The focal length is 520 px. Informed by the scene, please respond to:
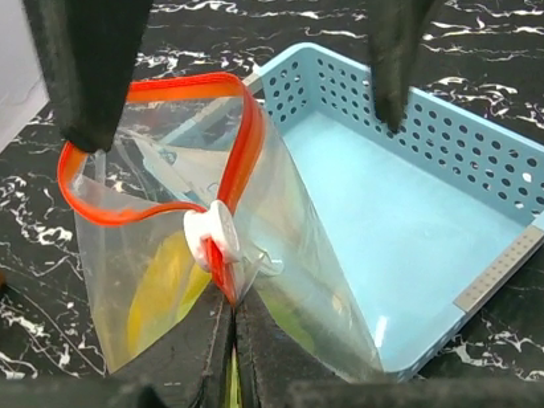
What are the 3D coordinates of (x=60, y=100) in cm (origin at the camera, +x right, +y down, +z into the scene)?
(-5.0, -2.4, 12.0)

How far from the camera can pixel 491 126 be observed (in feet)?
1.345

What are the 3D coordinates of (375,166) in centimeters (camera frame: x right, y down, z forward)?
(9.9, -3.6, 51.1)

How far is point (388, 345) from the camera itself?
39.5 centimetres

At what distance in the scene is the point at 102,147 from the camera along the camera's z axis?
13.1cm

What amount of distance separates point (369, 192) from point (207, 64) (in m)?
0.316

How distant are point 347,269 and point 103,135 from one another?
0.339 meters

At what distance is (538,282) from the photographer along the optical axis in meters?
0.409

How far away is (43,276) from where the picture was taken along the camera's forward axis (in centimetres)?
50.9

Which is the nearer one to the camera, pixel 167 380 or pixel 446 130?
pixel 167 380

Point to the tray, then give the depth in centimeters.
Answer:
[448, 130], 44.5 centimeters

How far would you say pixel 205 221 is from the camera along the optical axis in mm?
125

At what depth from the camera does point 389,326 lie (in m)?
0.405

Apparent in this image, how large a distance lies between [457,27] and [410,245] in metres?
0.321

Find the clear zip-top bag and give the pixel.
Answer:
(144, 280)

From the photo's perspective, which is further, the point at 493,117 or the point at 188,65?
the point at 188,65

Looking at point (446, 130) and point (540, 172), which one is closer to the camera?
point (540, 172)

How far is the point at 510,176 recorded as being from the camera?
0.422 meters

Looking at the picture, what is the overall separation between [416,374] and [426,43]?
40.4 centimetres
